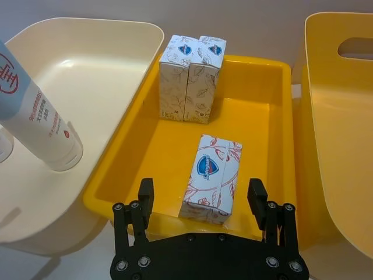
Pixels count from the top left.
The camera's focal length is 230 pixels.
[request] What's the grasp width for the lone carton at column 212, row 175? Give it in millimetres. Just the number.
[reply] 34
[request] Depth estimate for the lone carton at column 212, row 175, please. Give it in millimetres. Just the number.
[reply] 169
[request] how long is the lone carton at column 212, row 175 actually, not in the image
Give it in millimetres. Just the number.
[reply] 65
